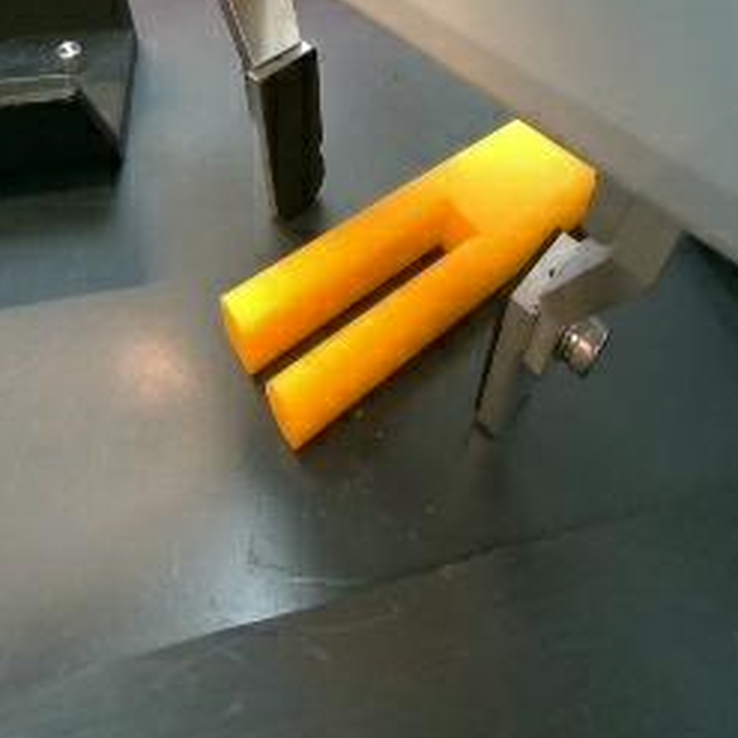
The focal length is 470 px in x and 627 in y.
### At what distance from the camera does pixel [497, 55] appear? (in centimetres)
around 6.3 cm

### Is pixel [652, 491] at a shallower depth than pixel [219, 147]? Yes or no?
yes

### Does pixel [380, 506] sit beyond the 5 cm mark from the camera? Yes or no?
yes

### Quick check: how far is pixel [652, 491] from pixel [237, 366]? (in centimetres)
around 11.8 cm

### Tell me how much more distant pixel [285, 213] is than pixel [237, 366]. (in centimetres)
around 2.7 cm

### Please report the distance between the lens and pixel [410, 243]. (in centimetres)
around 14.9 cm

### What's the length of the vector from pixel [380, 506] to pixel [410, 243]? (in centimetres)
around 6.4 cm

